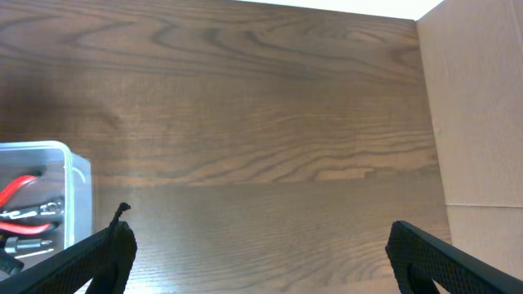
### State whether the container at x=46, y=156 appears left or right of the gripper.
left

### Quick one: depth of the container at x=46, y=156?
14.2 in

